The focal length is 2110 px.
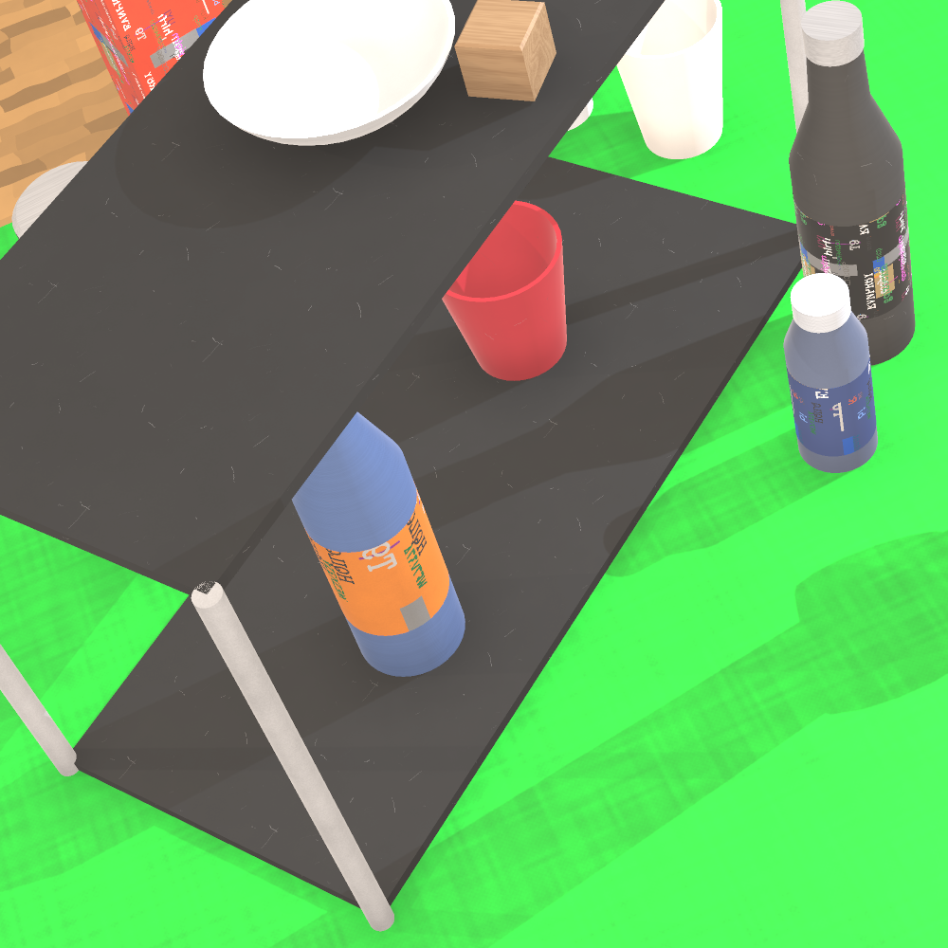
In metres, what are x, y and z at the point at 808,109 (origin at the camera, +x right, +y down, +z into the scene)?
(0.174, -0.190, 1.097)

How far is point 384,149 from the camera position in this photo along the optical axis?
0.979 meters

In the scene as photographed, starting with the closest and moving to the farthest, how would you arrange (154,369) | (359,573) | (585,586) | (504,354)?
1. (154,369)
2. (359,573)
3. (585,586)
4. (504,354)

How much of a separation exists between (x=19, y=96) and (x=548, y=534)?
1592mm

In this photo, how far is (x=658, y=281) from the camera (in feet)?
4.186

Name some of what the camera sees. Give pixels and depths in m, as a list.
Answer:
- bottle (829, 376): 1.105 m

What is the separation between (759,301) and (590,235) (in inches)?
4.91

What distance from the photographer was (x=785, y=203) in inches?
51.33

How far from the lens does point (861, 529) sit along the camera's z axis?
1.142 meters

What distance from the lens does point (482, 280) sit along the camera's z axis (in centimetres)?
125.8

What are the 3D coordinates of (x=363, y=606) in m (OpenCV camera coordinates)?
(-0.057, 0.068, 1.086)

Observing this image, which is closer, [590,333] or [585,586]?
[585,586]

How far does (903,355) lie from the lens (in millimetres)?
1210

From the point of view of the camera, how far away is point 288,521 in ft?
4.004

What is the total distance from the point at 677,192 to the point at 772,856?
0.462 meters

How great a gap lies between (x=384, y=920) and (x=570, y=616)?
196mm

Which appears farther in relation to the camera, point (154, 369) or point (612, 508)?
point (612, 508)

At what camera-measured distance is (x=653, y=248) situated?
1293 millimetres
